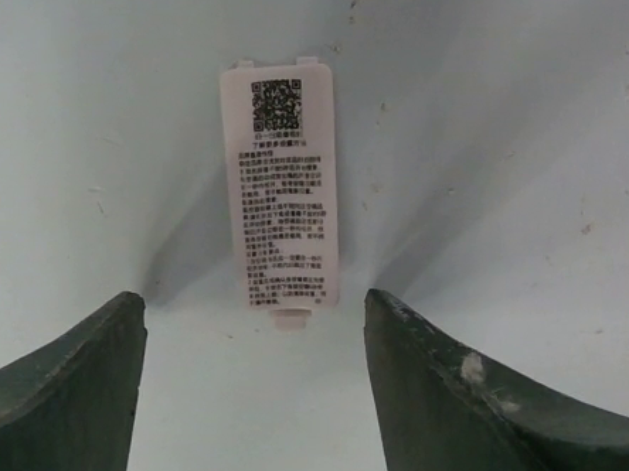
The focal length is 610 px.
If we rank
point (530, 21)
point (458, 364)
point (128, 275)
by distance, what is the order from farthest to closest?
point (128, 275) → point (530, 21) → point (458, 364)

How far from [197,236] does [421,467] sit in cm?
7.4

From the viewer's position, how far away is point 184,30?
0.413ft

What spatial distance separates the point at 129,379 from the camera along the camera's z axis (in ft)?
0.414

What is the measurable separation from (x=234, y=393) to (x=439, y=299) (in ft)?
0.196

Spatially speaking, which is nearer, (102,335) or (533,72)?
(102,335)

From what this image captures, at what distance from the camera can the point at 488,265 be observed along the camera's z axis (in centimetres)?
15.0

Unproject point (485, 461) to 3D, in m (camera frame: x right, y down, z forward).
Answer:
(0.020, 0.027, 0.073)

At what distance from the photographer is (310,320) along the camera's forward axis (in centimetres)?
15.5

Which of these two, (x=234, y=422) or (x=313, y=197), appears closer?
(x=313, y=197)

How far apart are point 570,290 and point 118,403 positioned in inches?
4.27

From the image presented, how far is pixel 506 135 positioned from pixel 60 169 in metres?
0.101

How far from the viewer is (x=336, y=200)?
0.141m

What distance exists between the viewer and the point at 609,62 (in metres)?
0.132

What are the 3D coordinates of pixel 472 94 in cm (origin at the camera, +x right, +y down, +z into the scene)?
(3.3, -3.0, 13.4)

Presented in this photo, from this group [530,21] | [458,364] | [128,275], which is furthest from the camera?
[128,275]

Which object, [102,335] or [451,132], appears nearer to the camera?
[102,335]

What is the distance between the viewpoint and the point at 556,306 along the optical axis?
0.155 metres

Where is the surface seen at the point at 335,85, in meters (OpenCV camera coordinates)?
(0.004, -0.032, 0.132)

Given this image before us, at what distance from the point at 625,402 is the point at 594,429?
11.3cm

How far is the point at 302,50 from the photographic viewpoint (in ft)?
0.422

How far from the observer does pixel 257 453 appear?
0.565 feet
